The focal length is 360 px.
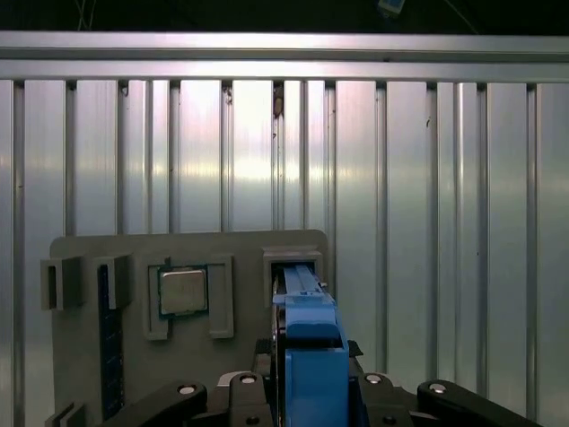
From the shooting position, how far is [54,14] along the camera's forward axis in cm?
108.7

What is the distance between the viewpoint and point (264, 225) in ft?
0.899

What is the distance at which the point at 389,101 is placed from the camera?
0.279 m

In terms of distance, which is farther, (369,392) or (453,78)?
(453,78)

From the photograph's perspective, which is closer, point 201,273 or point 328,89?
point 201,273

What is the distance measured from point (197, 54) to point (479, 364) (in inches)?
13.01

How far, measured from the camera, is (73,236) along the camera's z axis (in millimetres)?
265

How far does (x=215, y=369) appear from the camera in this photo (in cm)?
26.4

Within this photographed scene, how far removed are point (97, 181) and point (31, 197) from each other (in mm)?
52

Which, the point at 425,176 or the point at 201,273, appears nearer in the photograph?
the point at 201,273

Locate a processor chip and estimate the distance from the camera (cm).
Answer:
(182,291), 25.5 cm

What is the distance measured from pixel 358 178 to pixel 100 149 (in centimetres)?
20.1

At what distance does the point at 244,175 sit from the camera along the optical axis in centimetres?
27.5

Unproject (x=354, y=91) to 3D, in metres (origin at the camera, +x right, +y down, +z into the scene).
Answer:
(0.054, -0.095, 0.278)

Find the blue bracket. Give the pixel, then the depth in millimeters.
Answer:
(312,352), 117 millimeters

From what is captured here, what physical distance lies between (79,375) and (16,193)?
148mm

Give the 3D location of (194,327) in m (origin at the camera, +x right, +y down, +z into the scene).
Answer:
(-0.067, 0.085, 0.264)

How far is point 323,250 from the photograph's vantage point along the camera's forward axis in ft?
0.881

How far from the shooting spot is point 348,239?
27.7 centimetres
